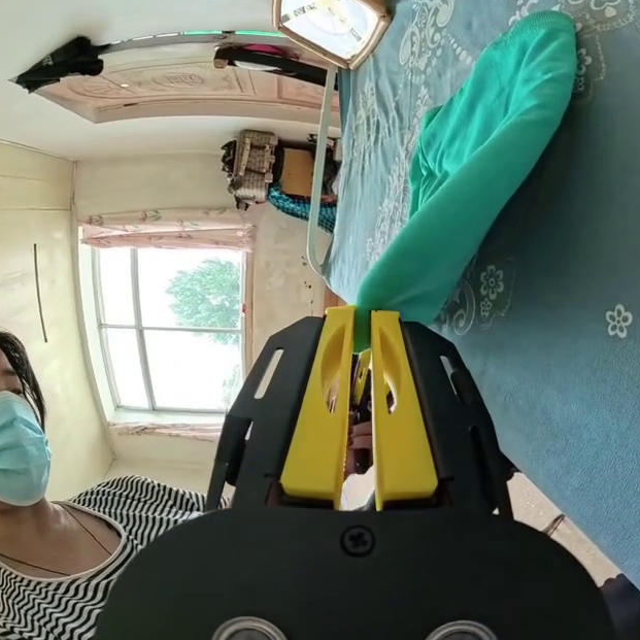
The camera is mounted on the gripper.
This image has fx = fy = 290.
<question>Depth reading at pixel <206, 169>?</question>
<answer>Pixel <206, 169> sits about 297 centimeters away.</answer>
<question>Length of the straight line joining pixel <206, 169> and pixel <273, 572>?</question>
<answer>roughly 366 centimeters</answer>
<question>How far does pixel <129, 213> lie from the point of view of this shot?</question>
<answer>It's roughly 298 centimeters from the lens.</answer>
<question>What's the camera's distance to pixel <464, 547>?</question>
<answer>Roughly 4 centimeters.</answer>
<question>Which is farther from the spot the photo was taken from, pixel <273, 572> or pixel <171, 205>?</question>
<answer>Pixel <171, 205> sits farther back.</answer>
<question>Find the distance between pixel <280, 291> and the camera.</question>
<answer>Looks like 355 centimeters.</answer>
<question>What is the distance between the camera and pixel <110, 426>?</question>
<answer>Estimated at 370 centimeters.</answer>
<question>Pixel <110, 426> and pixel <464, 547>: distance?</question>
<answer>~518 centimeters</answer>
